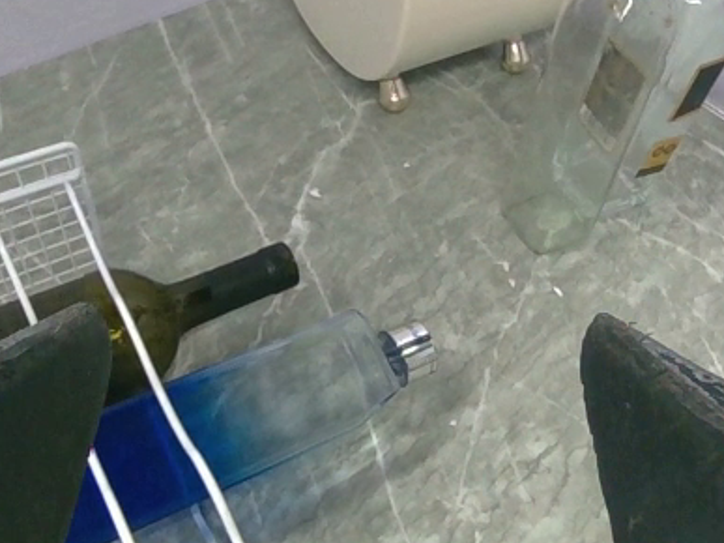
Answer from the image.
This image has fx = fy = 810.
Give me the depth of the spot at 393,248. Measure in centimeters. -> about 57.0 cm
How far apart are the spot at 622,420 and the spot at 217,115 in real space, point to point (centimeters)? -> about 56.1 cm
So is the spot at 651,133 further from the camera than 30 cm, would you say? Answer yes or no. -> yes
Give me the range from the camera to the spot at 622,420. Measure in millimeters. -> about 124 mm
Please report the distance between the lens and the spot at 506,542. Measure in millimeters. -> about 445 mm
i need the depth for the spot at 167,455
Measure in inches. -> about 15.3 in
